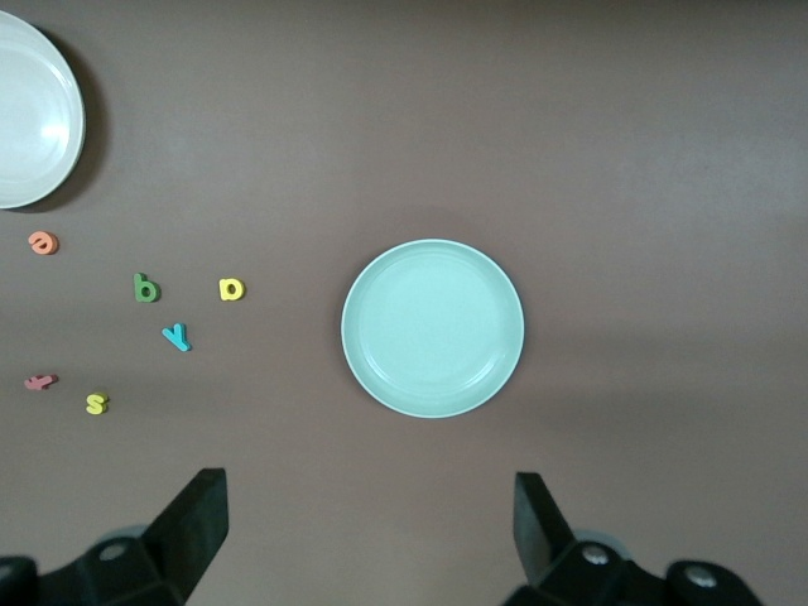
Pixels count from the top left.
Q1. how far forward along the gripper's axis is the blue plate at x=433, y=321 relative to the finger tips
A1. about 388 millimeters

Q2. left or right for the blue plate
A2. right

